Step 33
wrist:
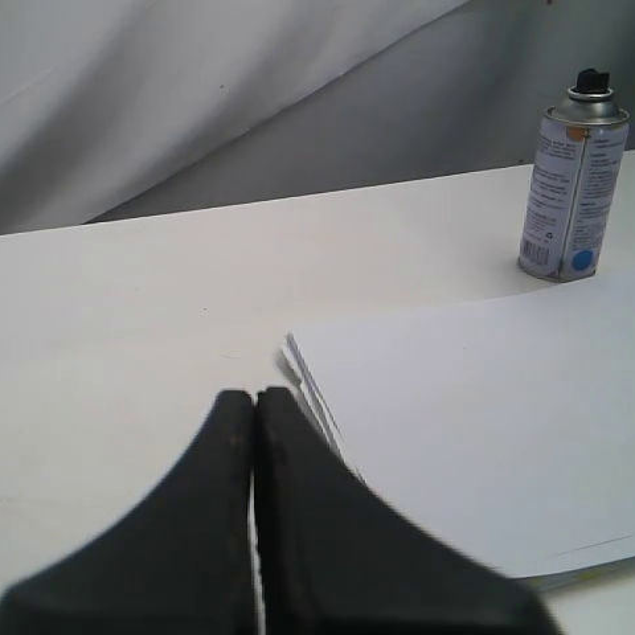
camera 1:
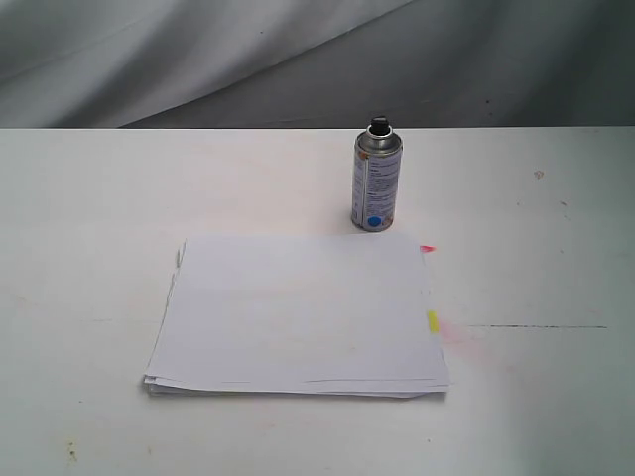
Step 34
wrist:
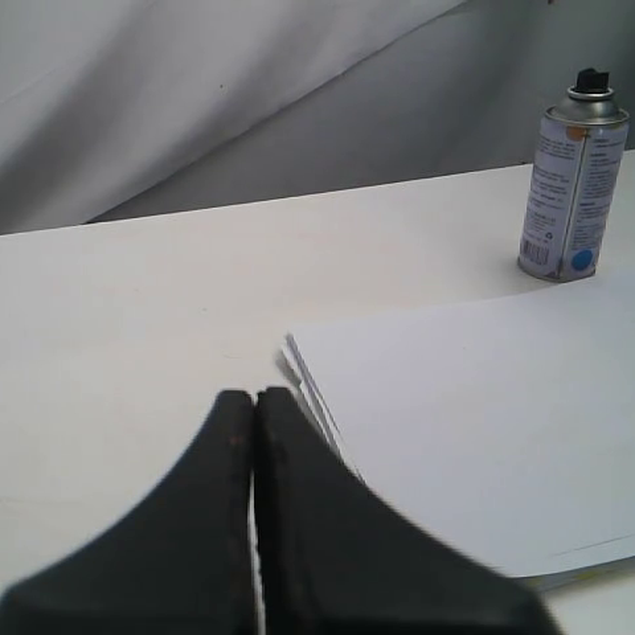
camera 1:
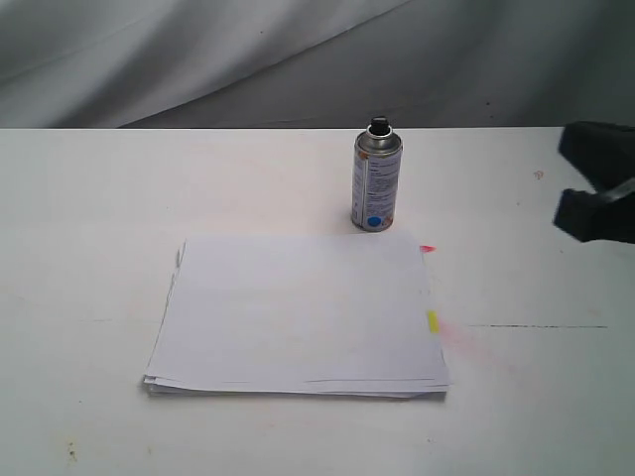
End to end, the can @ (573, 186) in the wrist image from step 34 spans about sixteen centimetres.
